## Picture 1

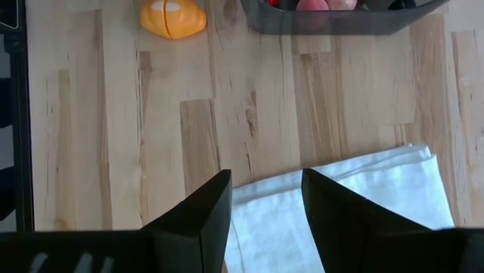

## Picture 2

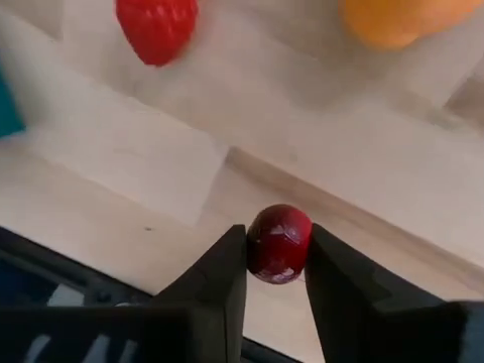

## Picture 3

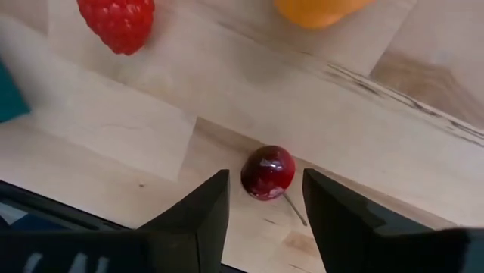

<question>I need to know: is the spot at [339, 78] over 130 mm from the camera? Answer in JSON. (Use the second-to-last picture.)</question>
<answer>{"result": false}</answer>
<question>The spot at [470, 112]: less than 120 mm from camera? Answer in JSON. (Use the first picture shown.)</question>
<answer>{"result": false}</answer>
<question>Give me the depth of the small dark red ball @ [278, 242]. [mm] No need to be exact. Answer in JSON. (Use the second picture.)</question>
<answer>{"result_mm": 85}</answer>
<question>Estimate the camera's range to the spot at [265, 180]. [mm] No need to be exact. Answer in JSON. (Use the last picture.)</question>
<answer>{"result_mm": 100}</answer>
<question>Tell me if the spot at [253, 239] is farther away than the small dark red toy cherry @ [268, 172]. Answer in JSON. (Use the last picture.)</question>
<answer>{"result": true}</answer>
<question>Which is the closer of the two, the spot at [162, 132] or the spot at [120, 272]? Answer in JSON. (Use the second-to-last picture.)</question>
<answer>{"result": "spot at [162, 132]"}</answer>
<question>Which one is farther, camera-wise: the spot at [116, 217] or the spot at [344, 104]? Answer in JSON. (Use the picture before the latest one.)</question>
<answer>{"result": "spot at [116, 217]"}</answer>
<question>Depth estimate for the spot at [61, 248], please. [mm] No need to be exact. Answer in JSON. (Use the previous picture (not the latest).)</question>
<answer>{"result_mm": 161}</answer>
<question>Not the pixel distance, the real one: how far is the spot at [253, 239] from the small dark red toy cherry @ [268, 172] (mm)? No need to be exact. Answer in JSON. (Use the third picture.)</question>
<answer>{"result_mm": 62}</answer>
